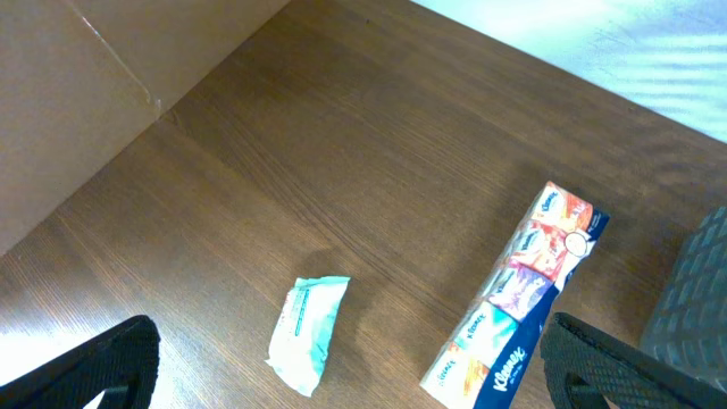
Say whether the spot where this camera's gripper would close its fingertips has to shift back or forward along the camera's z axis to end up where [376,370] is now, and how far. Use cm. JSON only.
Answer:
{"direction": "forward", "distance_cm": 31.2}

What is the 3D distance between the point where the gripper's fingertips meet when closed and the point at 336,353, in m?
0.351

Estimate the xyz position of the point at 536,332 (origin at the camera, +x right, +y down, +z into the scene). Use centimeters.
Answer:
(4.0, 2.9, 8.4)

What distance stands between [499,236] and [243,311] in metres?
0.327

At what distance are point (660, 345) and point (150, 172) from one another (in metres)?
0.651

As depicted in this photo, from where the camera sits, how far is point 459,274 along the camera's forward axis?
44.3cm

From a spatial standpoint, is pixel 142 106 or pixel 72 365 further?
pixel 142 106

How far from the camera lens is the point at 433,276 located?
44.5cm

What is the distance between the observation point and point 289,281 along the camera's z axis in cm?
45.6

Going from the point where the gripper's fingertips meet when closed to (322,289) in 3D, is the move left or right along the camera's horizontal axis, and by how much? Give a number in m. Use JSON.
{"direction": "left", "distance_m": 0.045}

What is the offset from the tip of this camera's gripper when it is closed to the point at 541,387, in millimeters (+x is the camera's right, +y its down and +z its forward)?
(42, 8, -11)

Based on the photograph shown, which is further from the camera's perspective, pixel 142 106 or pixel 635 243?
pixel 142 106

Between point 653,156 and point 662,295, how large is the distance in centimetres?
19.3

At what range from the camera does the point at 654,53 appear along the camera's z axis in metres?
0.462

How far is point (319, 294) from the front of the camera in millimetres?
400

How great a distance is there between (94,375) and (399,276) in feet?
1.300

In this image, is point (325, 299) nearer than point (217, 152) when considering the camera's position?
Yes

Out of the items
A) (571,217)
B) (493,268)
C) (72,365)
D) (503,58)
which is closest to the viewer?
(72,365)

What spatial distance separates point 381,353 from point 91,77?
49.6cm

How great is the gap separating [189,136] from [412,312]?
1.364 feet

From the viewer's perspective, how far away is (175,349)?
8.9 centimetres

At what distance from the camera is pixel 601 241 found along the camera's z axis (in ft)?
1.467

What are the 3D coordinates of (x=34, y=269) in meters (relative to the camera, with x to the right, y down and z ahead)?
(-0.441, 0.086, 0.488)

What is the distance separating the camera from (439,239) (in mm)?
463

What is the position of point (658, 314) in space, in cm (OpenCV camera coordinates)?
(31.5, 11.7, 39.1)

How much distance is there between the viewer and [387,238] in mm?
469

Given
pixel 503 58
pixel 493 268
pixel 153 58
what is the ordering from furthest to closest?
pixel 503 58
pixel 153 58
pixel 493 268
